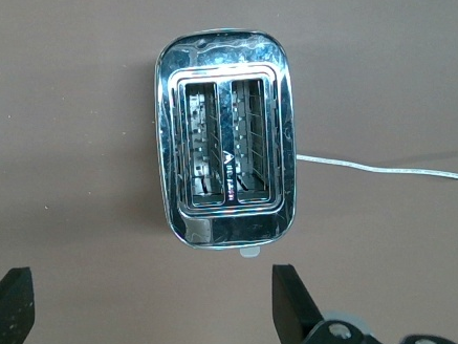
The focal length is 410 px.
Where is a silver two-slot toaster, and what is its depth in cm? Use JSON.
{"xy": [224, 113], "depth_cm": 45.2}
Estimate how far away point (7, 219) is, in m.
0.646
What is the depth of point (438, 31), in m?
0.620
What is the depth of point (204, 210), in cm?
46.5
